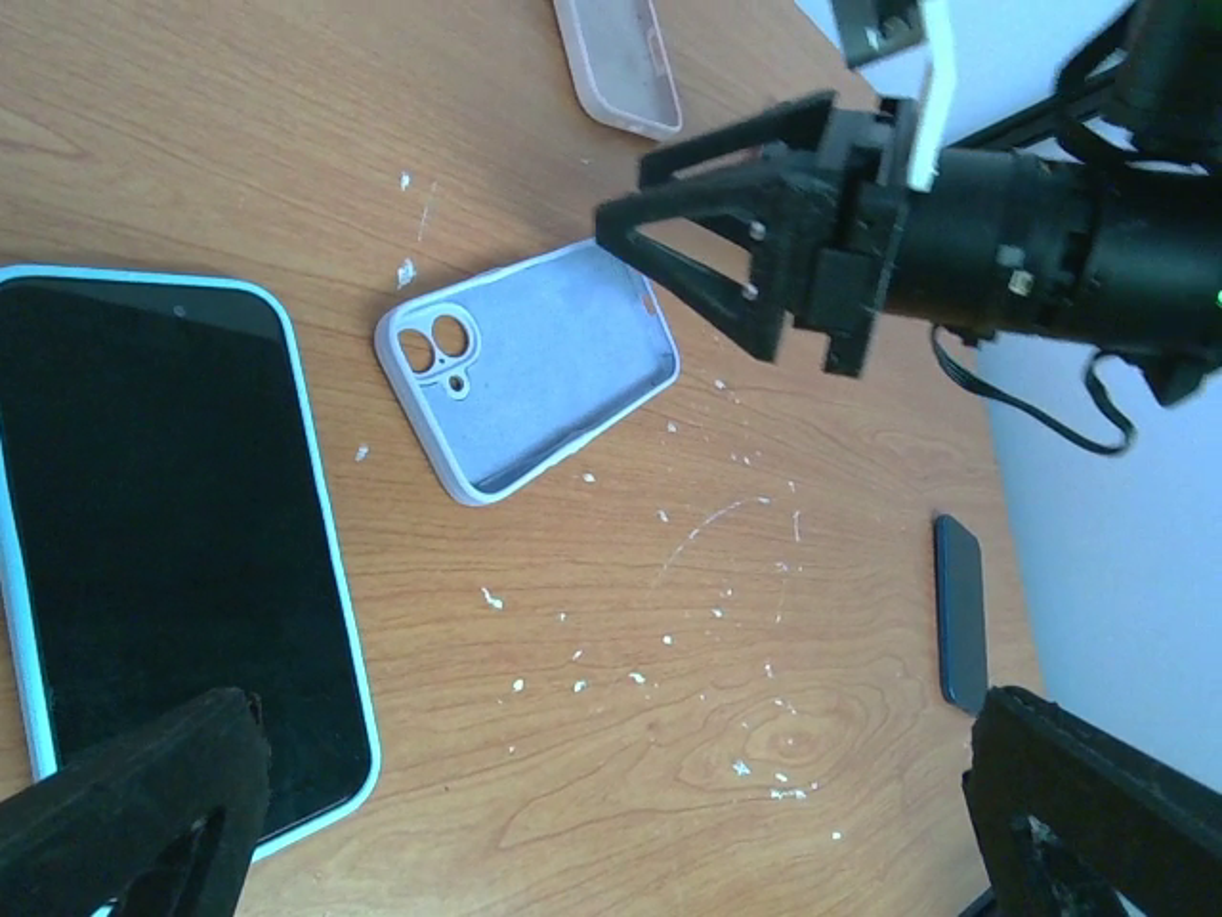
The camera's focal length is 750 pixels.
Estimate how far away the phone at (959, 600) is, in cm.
58.1
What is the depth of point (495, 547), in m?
0.270
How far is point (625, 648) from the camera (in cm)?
30.8
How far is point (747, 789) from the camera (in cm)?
34.5
